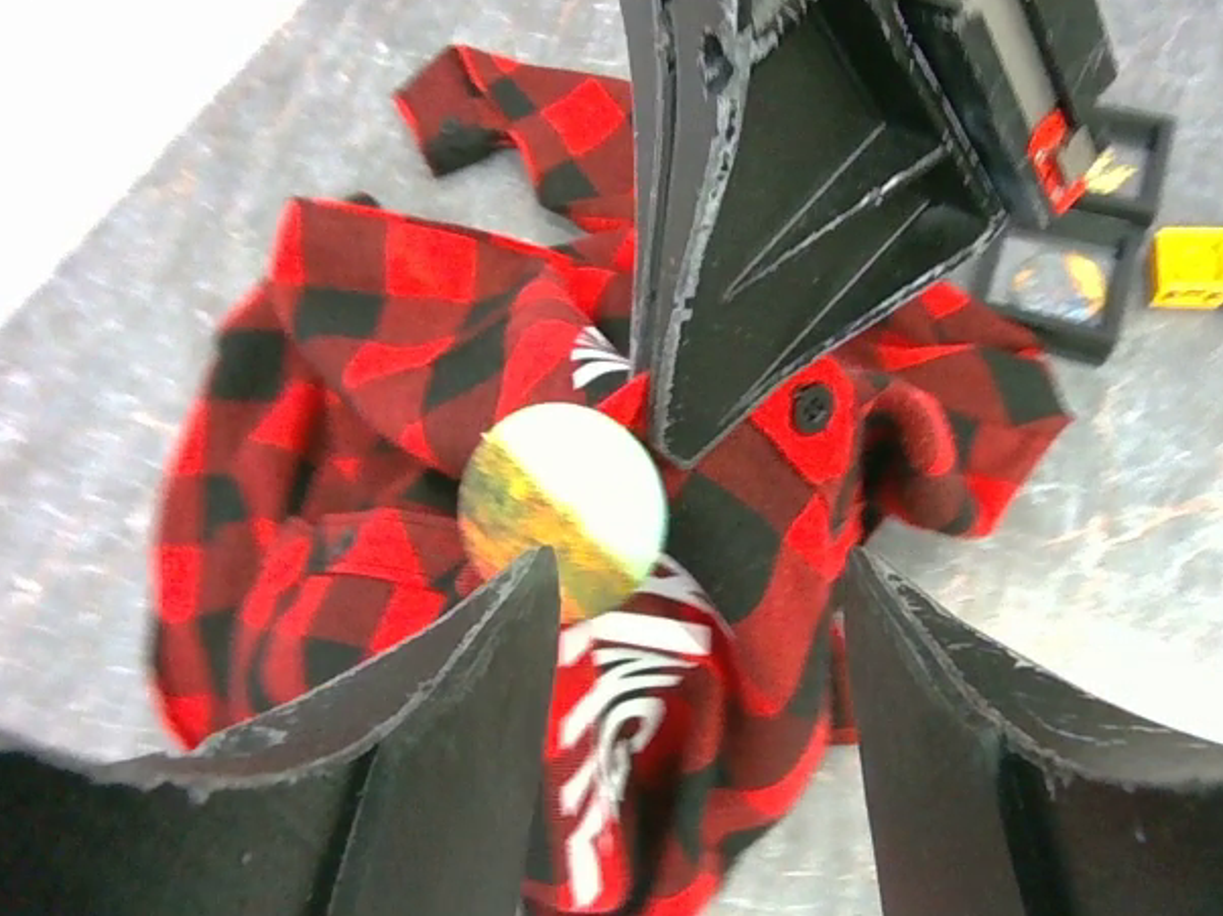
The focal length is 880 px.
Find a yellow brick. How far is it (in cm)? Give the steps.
Location: (1191, 254)
Endpoints: (1194, 228), (1194, 307)
Apparent size = 307 - 228 = 79 px
Real size: about 3.9 cm
Depth = focal length * real size / apparent size = 880 * 3.9 / 79 = 43.4 cm
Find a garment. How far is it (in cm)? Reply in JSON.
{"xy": [415, 325], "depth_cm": 38.1}
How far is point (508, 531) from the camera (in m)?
0.17
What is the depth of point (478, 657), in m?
0.10
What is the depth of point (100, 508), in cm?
47.3
